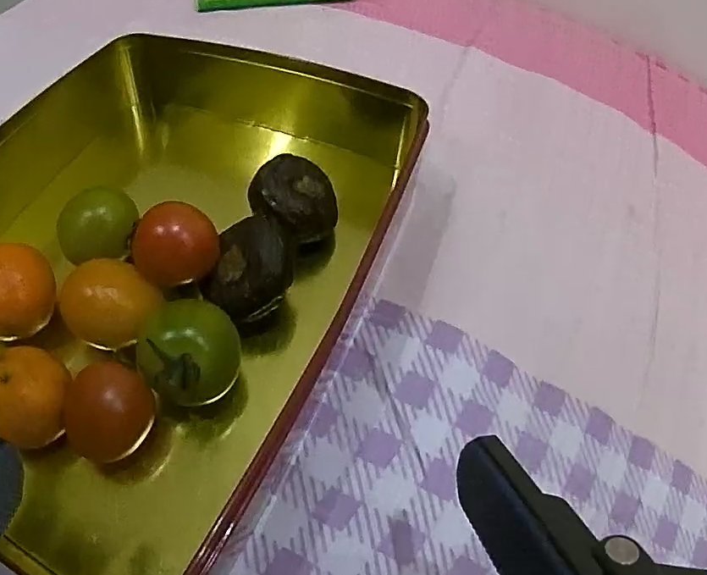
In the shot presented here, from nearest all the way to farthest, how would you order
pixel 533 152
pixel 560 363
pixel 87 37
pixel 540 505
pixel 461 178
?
pixel 540 505 → pixel 560 363 → pixel 461 178 → pixel 533 152 → pixel 87 37

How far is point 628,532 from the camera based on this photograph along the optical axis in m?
0.167

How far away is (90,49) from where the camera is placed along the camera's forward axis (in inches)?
12.75

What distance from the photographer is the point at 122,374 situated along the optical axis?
15.4 centimetres

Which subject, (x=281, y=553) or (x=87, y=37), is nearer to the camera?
(x=281, y=553)

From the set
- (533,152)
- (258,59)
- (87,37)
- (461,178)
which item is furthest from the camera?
(87,37)

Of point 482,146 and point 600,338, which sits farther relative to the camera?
point 482,146

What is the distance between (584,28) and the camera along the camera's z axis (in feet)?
1.381

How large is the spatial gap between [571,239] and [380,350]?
0.124 meters

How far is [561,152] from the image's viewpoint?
29.6 cm

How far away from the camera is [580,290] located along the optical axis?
0.233 metres

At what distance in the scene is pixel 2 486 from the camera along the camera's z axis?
80 mm

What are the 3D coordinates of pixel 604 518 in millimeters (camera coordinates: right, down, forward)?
(100, 85, 170)

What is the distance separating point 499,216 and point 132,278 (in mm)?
176

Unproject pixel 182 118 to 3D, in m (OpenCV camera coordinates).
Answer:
(-0.093, -0.096, 0.272)

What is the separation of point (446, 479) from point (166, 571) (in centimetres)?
9.9

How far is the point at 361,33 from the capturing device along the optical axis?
359 mm

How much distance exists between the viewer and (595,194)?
0.910 ft

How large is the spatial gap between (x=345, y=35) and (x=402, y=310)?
0.240 m

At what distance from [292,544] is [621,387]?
5.92 inches

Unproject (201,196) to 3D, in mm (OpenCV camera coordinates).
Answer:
(-72, -44, 238)

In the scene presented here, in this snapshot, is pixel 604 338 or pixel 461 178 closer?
pixel 604 338

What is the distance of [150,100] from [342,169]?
4.89 inches
